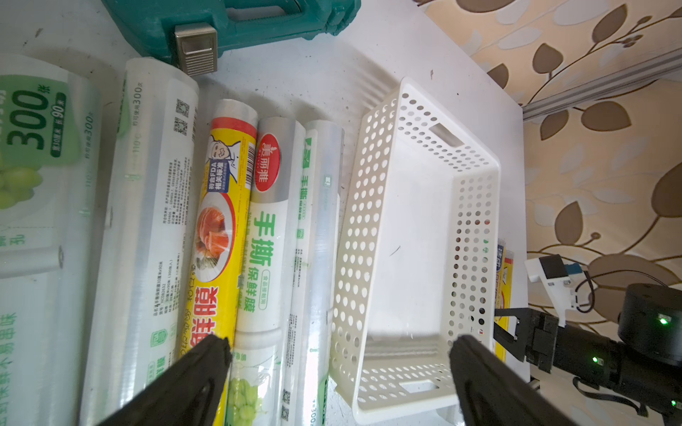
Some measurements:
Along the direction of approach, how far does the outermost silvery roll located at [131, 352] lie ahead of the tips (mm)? 36
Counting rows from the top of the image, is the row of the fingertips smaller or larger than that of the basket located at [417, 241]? larger
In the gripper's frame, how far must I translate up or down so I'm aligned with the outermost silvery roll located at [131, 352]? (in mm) 58 down
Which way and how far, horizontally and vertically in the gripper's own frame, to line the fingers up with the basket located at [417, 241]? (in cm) 12.6 to the right, then 12.7 down
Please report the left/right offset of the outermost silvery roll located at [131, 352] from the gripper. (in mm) 135 to the left
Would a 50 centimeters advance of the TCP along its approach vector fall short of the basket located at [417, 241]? no
